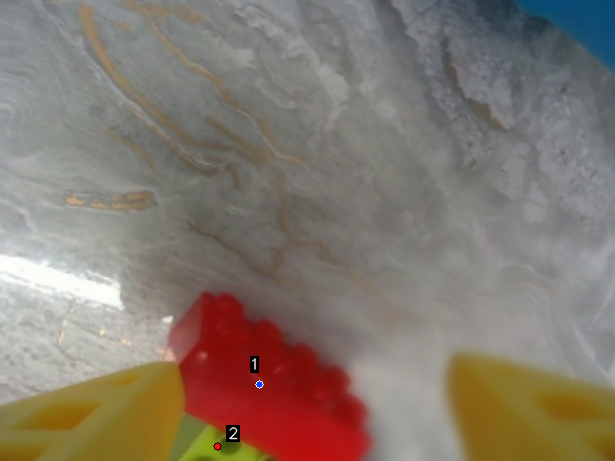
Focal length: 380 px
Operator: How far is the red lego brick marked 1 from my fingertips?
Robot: roughly 16 mm
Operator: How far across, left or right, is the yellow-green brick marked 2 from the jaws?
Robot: left: 29 mm
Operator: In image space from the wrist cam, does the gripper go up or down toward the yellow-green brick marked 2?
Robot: down
